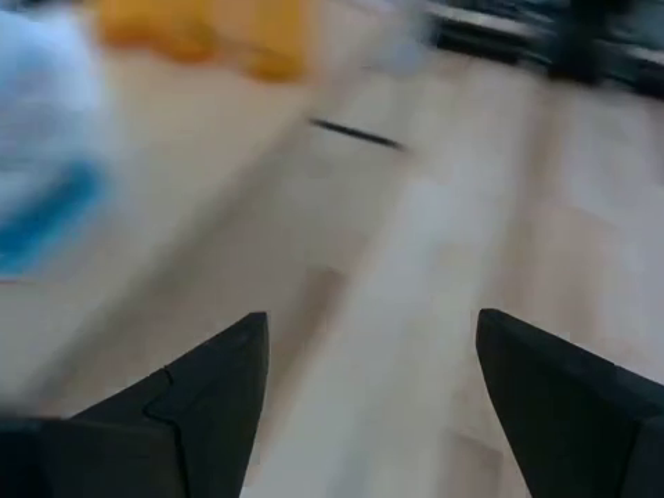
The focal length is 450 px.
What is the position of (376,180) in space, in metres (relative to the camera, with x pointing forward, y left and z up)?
(0.431, -0.043, 0.065)

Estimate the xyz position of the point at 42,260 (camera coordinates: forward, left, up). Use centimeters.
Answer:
(14.0, 9.2, -0.4)

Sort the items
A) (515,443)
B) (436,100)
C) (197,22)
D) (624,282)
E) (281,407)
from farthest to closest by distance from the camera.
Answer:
(436,100)
(624,282)
(281,407)
(197,22)
(515,443)

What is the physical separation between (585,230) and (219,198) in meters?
0.356

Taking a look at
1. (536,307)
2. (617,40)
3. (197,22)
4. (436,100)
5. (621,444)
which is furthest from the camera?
(617,40)

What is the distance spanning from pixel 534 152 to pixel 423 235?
202 millimetres

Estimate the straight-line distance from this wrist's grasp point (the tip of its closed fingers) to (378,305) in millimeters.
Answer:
218

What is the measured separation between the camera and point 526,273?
0.359 meters

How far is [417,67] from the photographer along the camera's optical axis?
0.623 metres

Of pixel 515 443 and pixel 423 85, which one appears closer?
pixel 515 443

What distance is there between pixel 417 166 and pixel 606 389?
40.1cm

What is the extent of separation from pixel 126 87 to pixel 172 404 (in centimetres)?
20.6

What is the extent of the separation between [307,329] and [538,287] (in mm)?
185

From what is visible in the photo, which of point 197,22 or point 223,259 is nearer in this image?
point 197,22

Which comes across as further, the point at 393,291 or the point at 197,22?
the point at 393,291

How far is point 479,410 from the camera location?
0.273 metres

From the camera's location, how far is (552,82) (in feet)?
2.047

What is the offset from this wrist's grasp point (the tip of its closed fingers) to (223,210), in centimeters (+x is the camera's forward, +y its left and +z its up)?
(6.9, 5.3, 3.6)

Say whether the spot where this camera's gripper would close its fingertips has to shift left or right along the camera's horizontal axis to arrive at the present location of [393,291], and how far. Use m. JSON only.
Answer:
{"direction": "right", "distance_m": 0.036}

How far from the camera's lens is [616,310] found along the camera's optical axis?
0.339 m

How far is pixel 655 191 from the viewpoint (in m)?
0.454

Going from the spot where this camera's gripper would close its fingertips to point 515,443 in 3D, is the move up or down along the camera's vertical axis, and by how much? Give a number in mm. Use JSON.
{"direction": "down", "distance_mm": 18}

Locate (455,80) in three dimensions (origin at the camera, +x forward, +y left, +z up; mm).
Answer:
(600, -165, 224)

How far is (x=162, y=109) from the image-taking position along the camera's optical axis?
0.691 ft

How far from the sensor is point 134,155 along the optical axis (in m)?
0.183

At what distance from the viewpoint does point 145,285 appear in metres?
0.146

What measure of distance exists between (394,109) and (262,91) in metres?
0.331
